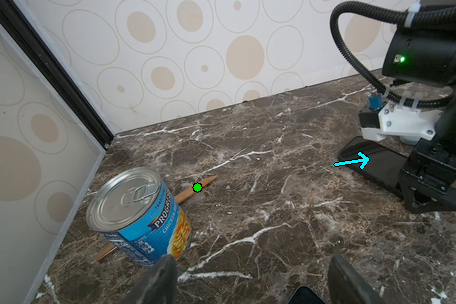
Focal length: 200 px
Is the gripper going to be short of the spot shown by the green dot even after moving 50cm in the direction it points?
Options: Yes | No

No

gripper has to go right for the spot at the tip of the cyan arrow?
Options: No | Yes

Yes

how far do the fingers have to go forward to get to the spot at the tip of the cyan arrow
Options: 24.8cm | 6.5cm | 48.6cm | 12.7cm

24.8cm

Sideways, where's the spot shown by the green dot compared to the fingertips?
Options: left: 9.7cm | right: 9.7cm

left: 9.7cm

